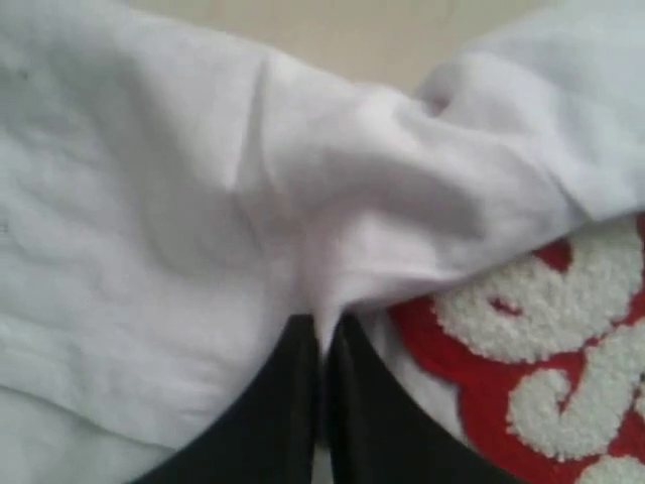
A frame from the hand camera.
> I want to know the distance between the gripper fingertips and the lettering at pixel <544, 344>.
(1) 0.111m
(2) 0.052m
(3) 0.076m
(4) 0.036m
2
